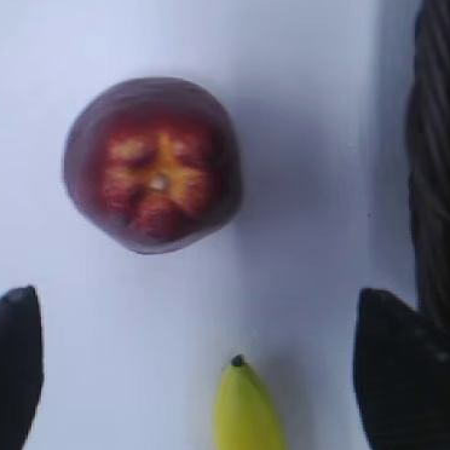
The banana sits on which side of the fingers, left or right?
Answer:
right
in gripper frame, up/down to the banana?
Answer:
down 4.5in
